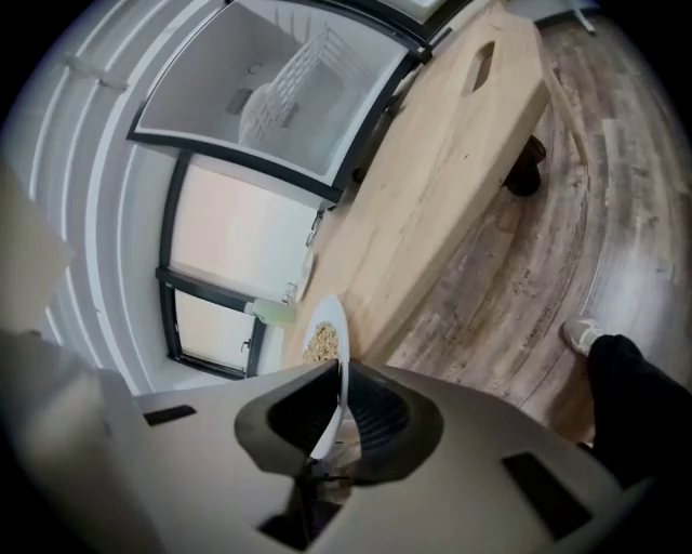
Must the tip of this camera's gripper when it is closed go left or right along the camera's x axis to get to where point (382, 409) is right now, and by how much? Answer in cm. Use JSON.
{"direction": "right", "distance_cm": 2.6}

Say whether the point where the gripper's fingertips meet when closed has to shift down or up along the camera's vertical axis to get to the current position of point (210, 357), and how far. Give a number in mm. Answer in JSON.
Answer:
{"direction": "down", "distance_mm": 671}

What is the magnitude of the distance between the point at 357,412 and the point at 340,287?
13.2 cm

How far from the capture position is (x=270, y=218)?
0.936 metres

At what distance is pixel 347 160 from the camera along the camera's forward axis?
8.86 inches

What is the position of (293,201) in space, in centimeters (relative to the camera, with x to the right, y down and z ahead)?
(-31.9, -48.3, 92.4)

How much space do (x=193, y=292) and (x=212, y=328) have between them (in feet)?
1.197

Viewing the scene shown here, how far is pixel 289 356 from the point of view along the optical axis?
1.214 feet

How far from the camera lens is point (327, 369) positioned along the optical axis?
0.093 m

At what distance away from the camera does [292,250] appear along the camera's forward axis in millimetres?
1045

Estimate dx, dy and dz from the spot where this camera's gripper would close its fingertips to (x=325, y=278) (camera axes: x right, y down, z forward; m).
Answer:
(-0.026, -0.056, 0.167)

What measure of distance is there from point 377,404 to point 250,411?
62mm

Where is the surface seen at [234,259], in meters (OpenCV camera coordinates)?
(-0.756, -0.145, 0.982)

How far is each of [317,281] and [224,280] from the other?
1.074m

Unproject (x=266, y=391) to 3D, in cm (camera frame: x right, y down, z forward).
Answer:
(-3.6, 5.1, 6.2)

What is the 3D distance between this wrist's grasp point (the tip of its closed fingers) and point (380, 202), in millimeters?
157

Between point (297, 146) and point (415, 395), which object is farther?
point (297, 146)

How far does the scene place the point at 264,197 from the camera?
34.65 inches

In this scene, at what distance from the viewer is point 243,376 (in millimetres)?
1308

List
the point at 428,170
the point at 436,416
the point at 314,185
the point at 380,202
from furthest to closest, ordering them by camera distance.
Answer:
the point at 314,185, the point at 380,202, the point at 428,170, the point at 436,416

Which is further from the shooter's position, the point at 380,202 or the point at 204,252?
the point at 204,252

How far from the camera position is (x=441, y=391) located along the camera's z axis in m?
0.061

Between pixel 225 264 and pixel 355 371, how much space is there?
4.039 ft

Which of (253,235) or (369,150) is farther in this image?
(253,235)

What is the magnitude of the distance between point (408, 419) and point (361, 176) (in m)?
0.312

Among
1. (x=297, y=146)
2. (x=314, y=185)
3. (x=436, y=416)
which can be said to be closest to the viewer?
(x=436, y=416)

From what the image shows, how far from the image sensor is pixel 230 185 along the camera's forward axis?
2.635 feet
